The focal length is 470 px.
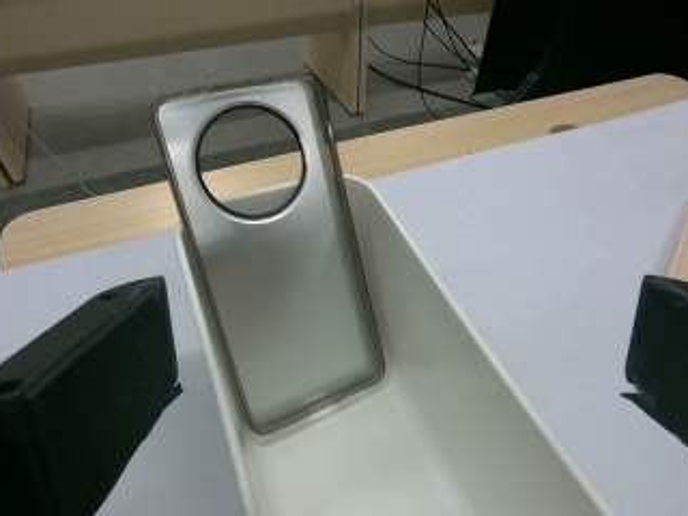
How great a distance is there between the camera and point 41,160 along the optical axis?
64.30 inches

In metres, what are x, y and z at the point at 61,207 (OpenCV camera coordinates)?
(-0.248, -0.044, 0.419)

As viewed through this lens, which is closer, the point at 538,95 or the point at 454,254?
the point at 454,254

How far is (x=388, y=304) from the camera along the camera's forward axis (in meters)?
0.25

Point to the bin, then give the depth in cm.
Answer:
[446,323], 19.0 cm

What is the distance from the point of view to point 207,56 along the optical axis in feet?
7.34

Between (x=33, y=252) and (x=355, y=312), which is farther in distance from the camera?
(x=33, y=252)

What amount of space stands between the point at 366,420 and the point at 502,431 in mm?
92

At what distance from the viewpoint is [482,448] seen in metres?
0.19

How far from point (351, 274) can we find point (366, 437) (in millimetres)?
85

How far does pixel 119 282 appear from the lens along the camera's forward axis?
323 millimetres

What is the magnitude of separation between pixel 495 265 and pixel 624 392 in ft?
0.37

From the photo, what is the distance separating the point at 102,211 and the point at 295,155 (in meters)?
0.18

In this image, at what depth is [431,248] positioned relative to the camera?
0.34 meters

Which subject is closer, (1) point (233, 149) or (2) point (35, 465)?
(2) point (35, 465)

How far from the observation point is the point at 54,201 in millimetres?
1474

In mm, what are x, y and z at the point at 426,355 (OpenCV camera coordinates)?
(39, 46, 216)

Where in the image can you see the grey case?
[274,259]

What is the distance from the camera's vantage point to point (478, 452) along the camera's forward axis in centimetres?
19.3
